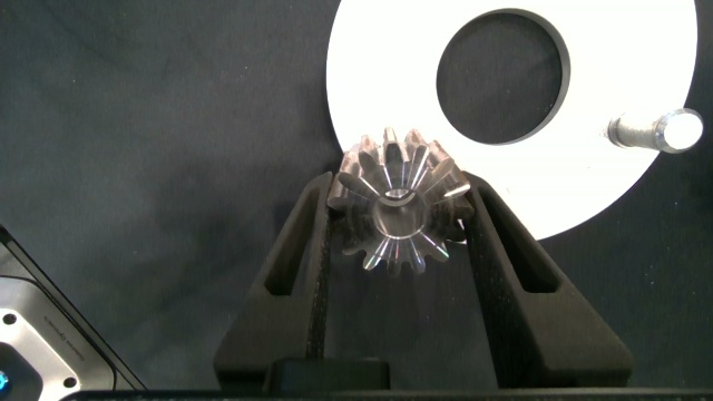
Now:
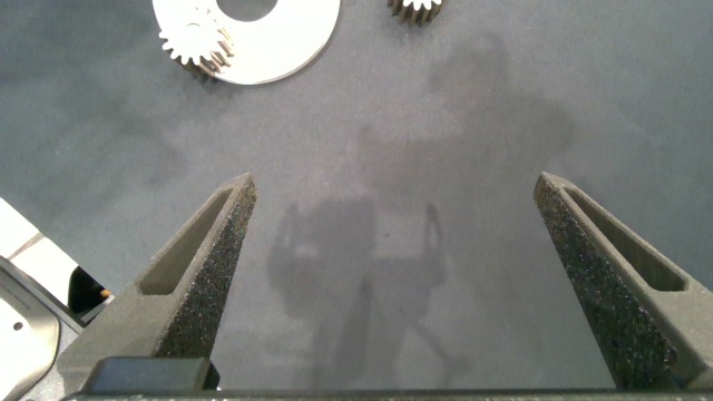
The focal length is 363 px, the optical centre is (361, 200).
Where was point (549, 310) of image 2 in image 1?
out of view
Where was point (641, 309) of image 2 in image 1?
on the gripper
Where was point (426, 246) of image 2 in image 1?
out of view
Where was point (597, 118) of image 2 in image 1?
out of view
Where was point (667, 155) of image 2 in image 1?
out of view
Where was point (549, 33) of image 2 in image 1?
out of view
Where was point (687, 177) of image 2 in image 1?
out of view
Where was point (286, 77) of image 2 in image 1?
hidden
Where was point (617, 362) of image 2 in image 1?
on the gripper
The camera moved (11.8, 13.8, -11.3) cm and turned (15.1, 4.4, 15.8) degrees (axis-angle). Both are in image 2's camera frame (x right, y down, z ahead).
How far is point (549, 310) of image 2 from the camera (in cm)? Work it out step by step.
Match in image 1: out of view, so can't triangulate
Depth ≈ 27.9 cm
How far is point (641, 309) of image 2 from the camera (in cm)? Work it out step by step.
Match in image 1: it moves with the camera, so can't triangulate
Depth ≈ 7.4 cm
